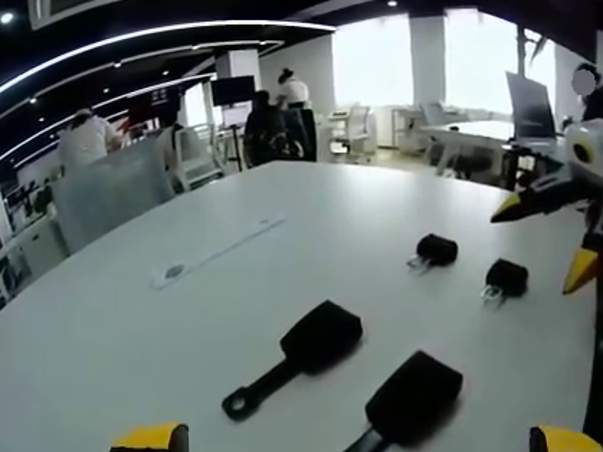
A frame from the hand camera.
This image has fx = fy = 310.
What's the depth to pixel (443,157)? In m, please. Roughly is fine. -> I'd estimate 2.2 m.
What's the depth to pixel (502,413)? In m, please. Roughly is fine. -> I'd estimate 0.2 m.
What's the depth to pixel (353,128)? In m, please. Roughly is fine. -> I'd estimate 5.0 m.
What's the depth to pixel (514,305)? In m, please. Roughly is fine. -> I'd estimate 0.3 m.
What's the depth to pixel (412,92)? In m, please. Roughly is fine. -> I'd estimate 4.6 m.
What's the depth to pixel (428,78)? In m, please. Roughly is fine. -> I'd estimate 4.3 m.
Could you estimate how far pixel (338,75) is from the camera? In m, please. Roughly is fine. -> Around 5.5 m.
